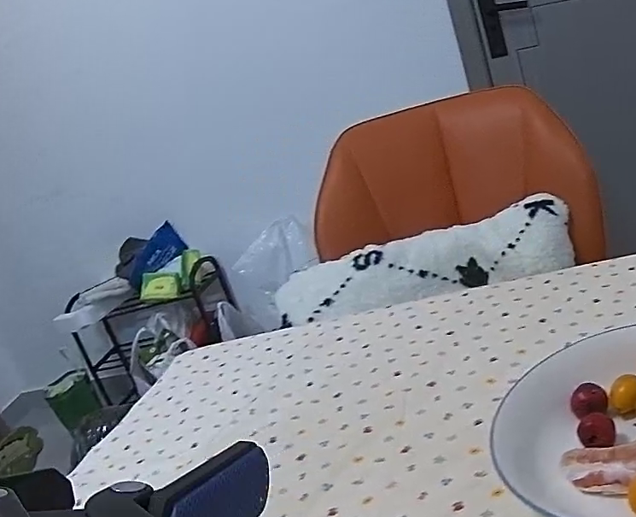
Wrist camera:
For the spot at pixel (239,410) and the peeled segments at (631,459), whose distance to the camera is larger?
spot at pixel (239,410)
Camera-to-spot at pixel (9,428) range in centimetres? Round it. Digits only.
274
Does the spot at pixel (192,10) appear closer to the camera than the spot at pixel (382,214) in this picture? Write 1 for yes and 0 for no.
0
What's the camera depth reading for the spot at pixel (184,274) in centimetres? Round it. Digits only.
220
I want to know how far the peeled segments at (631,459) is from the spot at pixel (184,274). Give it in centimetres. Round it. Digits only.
200
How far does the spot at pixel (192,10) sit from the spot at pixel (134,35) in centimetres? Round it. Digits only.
24
